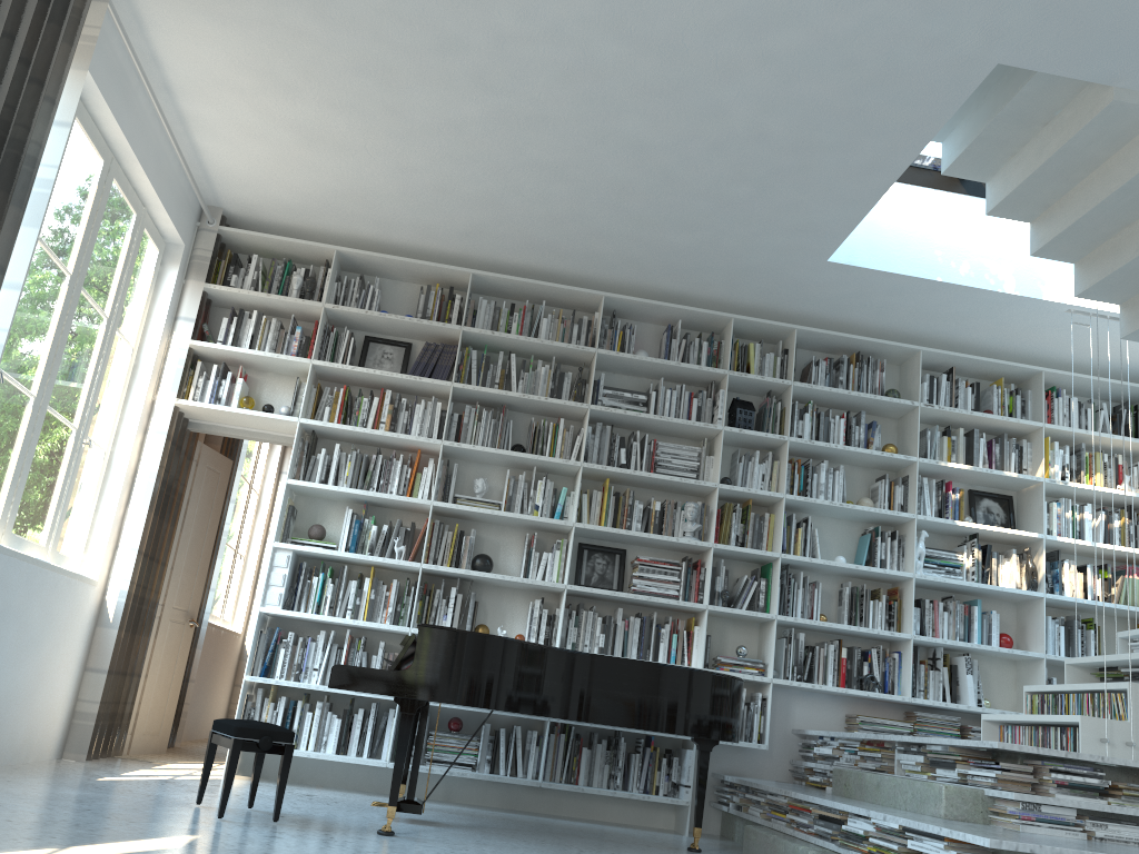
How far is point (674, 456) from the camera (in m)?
6.20
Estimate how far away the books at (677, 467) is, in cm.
619.0
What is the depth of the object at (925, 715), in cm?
597.6
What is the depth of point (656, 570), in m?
5.99
